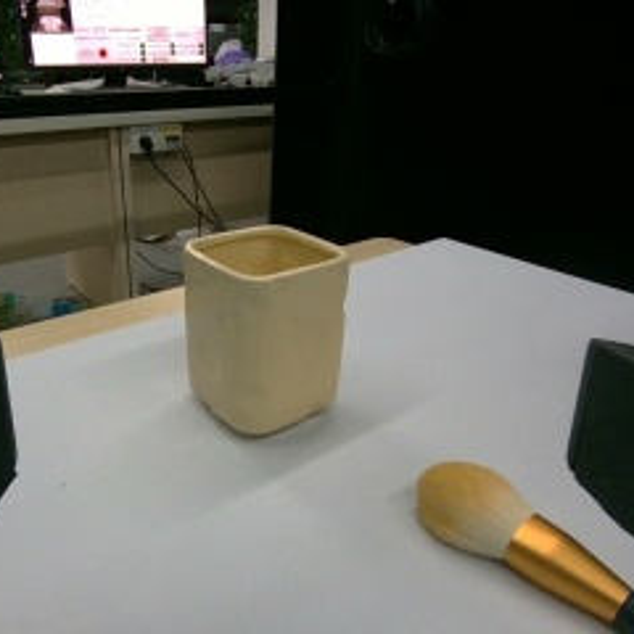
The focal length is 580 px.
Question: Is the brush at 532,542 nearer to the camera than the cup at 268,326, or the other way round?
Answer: Pretty sure it's the brush.

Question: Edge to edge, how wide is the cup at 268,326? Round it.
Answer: roughly 10 centimetres

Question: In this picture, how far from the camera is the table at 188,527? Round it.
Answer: Its depth is about 29 centimetres.

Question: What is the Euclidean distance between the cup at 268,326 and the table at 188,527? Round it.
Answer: Close to 11 centimetres.

